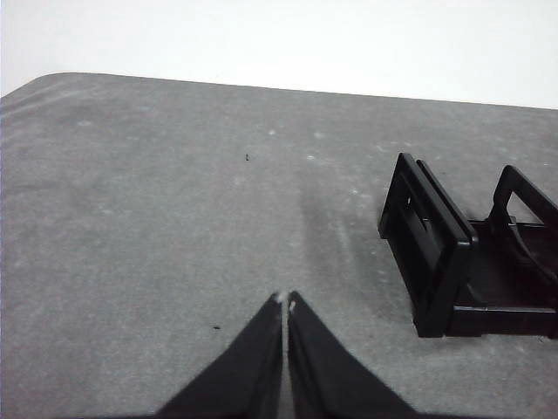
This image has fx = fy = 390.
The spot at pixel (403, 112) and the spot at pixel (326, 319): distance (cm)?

It comes to 48.1 centimetres.

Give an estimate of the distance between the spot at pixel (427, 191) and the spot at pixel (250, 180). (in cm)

Approximately 20.5 centimetres.

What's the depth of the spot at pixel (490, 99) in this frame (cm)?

Somewhere near 72.9 centimetres.

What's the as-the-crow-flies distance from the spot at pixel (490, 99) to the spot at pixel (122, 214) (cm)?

About 67.4 centimetres.

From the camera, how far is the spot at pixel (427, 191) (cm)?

I'd say 27.0 centimetres.

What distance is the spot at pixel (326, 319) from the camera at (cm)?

Approximately 27.1 centimetres.

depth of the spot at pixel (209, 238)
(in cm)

It's roughly 33.4 centimetres from the lens.

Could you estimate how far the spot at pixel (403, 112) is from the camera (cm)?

Maybe 65.6 centimetres.

